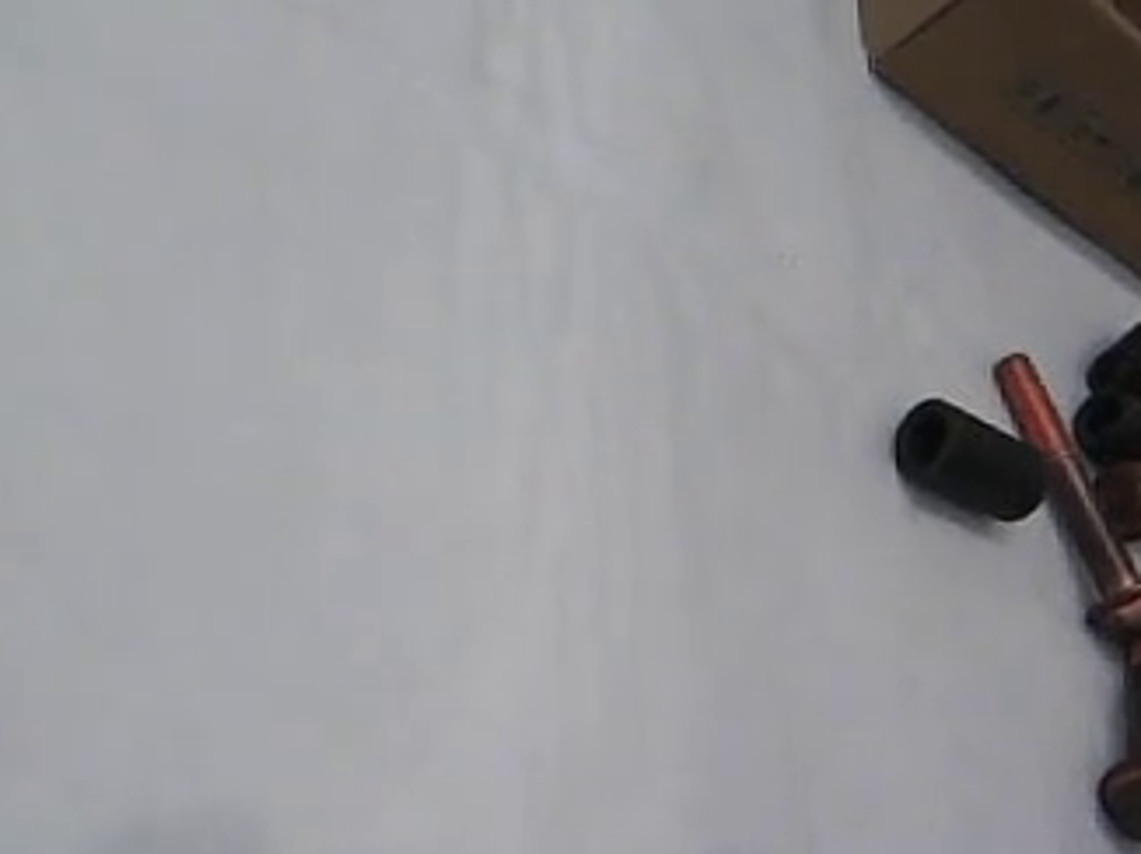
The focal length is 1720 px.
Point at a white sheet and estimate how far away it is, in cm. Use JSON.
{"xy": [285, 285], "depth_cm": 26.6}
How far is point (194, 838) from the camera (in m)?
0.216
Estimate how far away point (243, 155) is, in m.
0.272
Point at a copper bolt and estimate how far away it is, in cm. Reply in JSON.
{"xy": [1132, 607], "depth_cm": 40.2}
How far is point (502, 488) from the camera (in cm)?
28.2
